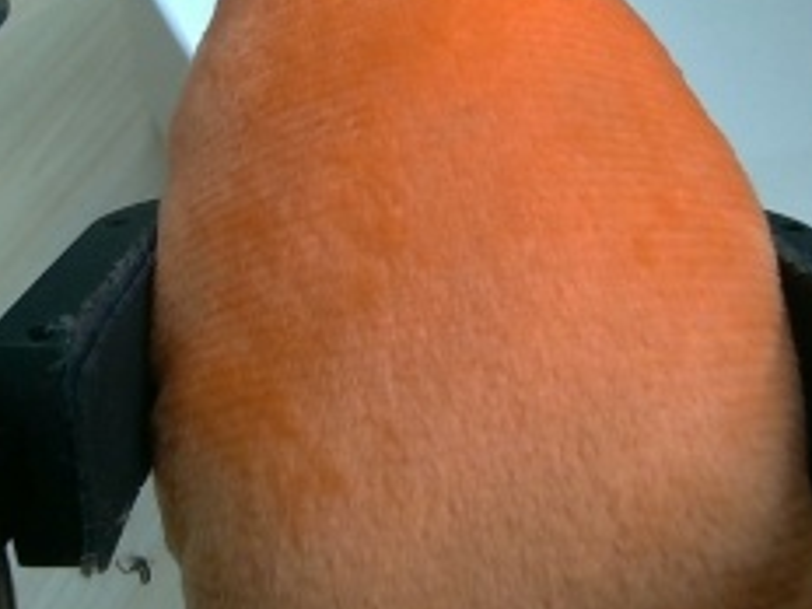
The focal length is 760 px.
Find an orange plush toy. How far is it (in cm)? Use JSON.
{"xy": [481, 418], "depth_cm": 5.6}
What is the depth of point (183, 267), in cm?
7.1
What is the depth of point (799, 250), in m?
0.08
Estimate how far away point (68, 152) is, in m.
0.34
